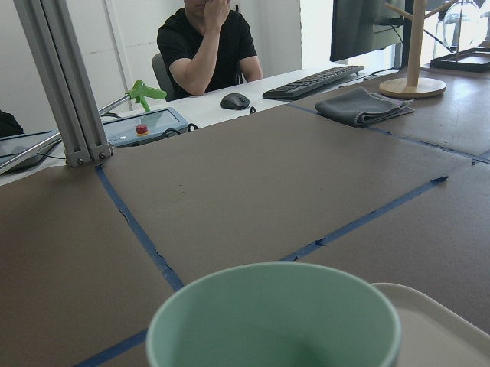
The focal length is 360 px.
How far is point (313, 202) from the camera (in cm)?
39.9
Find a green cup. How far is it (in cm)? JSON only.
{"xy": [264, 313], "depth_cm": 16.5}
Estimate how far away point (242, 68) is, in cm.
158.0
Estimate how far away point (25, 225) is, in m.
0.42
